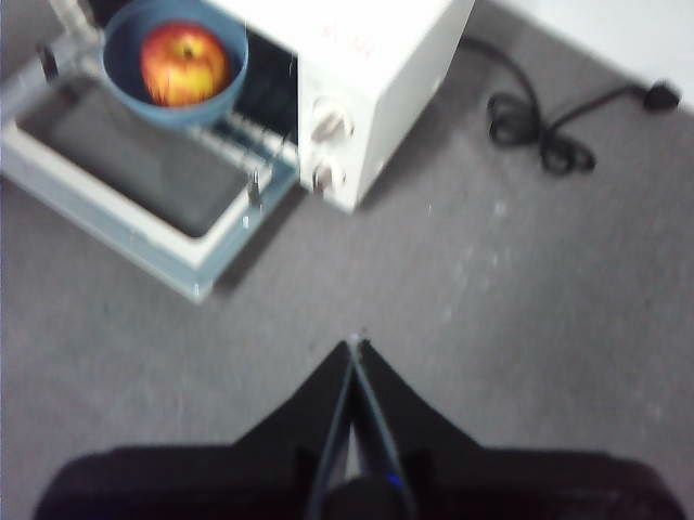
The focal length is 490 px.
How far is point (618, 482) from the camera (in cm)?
5.4
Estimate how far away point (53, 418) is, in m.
0.427
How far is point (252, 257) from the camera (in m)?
0.504
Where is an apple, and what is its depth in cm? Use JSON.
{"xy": [183, 62], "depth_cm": 39.4}
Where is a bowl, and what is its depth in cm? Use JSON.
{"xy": [130, 87], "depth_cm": 41.6}
